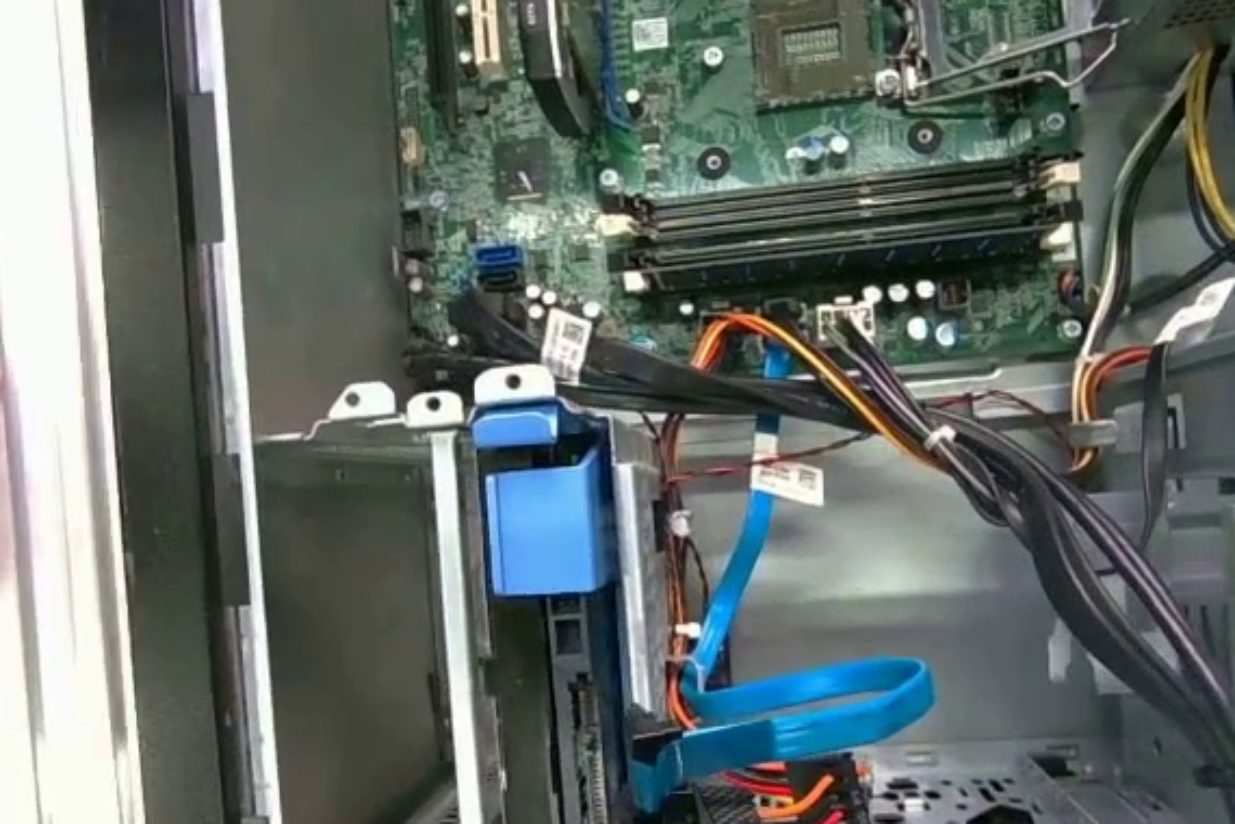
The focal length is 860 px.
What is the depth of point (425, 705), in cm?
32.1
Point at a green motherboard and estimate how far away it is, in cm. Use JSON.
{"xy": [739, 70], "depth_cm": 31.7}
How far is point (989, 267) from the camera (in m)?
0.30
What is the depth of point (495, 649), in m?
0.19
